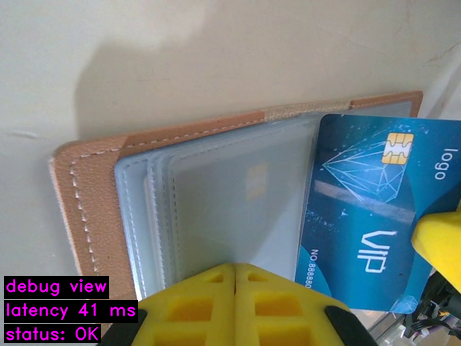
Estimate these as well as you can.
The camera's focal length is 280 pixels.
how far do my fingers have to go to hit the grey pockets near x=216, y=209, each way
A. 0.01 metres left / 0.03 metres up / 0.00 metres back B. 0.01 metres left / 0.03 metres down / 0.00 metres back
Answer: A. 0.01 metres left / 0.03 metres up / 0.00 metres back
